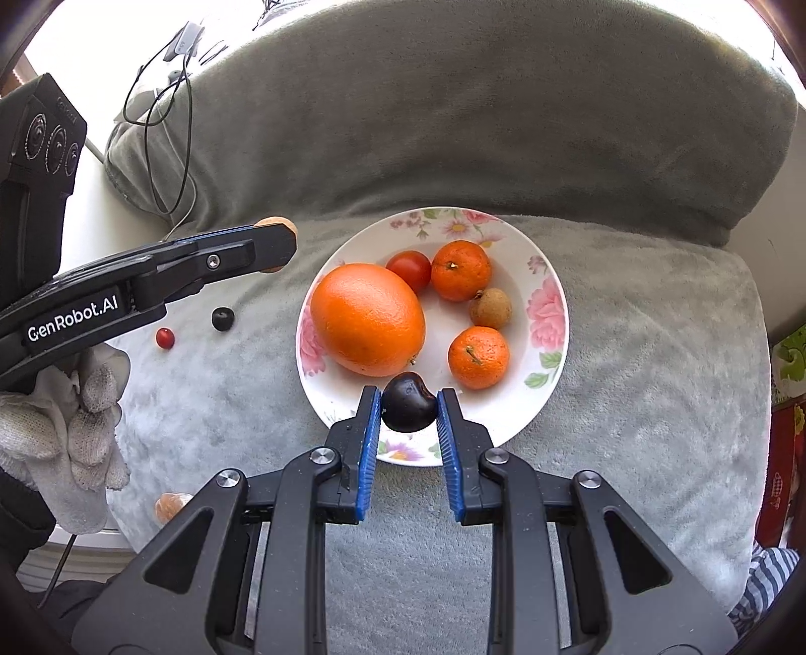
1. Planning a pinch grasp on the large orange at pixel [367, 317]: how wide is it in cm? Number only.
7.3
2. For my depth test, please say which of the large orange at pixel [367, 317] and the dark cherry at pixel [407, 401] is the farther object.
large orange
3. The plate is how far from the camera in cm? Number only.
18.0
